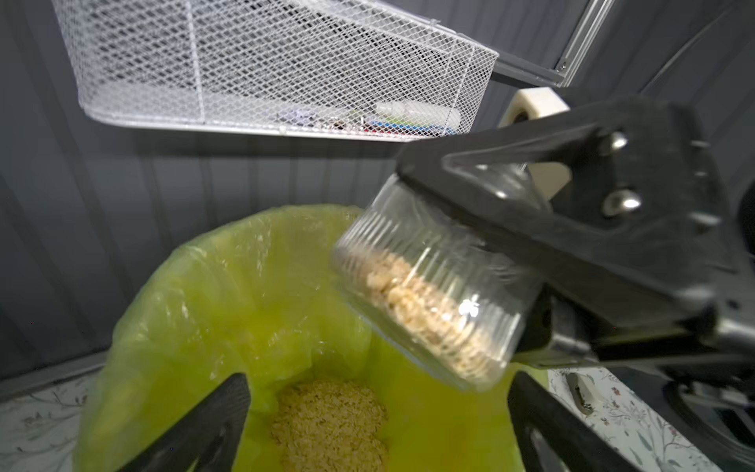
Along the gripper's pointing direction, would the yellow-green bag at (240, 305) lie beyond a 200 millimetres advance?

no

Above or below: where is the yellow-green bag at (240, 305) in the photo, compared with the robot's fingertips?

In the photo, the yellow-green bag at (240, 305) is above the robot's fingertips.

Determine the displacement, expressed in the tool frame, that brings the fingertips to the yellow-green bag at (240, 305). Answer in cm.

It's 12.2 centimetres left, 7.0 centimetres down and 12.1 centimetres forward.

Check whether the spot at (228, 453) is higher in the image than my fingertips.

No.

